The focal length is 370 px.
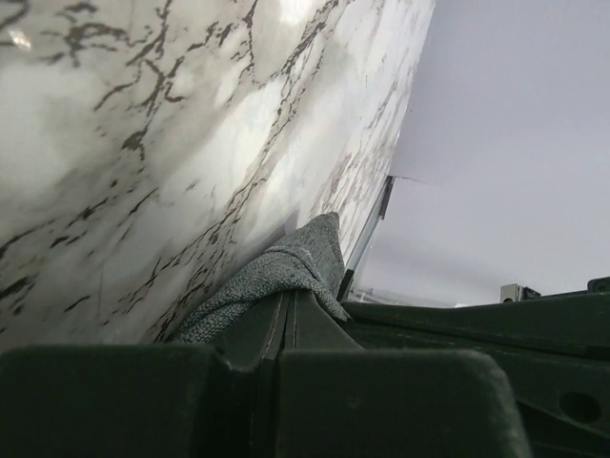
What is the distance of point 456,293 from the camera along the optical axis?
74.2 centimetres

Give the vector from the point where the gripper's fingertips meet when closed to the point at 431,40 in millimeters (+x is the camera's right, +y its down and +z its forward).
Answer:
(164, -265, 323)

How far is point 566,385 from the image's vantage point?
10.8cm

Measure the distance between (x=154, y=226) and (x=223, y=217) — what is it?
0.097 feet

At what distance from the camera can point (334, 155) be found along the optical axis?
205 mm

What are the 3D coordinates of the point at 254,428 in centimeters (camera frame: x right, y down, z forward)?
(-0.8, 3.1, 5.8)

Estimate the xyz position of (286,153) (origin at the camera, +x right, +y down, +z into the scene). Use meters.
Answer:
(-0.008, -0.029, 0.135)

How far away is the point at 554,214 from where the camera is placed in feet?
1.85

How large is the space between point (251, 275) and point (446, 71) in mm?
480

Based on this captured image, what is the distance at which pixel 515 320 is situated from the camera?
12.1 centimetres

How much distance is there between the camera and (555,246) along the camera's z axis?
599mm

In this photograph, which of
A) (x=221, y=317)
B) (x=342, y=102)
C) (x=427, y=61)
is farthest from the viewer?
(x=427, y=61)

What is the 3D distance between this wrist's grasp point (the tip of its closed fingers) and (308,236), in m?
0.02

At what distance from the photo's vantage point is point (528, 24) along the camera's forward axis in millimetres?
426

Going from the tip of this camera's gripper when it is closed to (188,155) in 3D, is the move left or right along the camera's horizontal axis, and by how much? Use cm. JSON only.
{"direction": "left", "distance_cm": 1.9}

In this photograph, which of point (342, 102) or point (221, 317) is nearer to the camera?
point (221, 317)

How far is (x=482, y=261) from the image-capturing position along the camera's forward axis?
673 mm

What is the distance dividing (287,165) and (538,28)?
448 millimetres

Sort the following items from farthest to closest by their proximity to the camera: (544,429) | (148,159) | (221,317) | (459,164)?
(459,164)
(544,429)
(221,317)
(148,159)

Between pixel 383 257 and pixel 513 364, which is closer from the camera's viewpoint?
pixel 513 364

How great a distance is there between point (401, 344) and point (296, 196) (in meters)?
0.08

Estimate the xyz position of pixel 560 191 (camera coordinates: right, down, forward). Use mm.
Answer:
(369, -61, 538)

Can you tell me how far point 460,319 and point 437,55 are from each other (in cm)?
45.6

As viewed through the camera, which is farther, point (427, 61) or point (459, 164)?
point (459, 164)

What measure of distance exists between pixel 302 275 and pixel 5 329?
83 mm

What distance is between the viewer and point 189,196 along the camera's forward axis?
0.281 feet

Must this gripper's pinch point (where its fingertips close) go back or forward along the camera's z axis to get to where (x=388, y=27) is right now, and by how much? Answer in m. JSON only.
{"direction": "forward", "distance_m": 0.078}
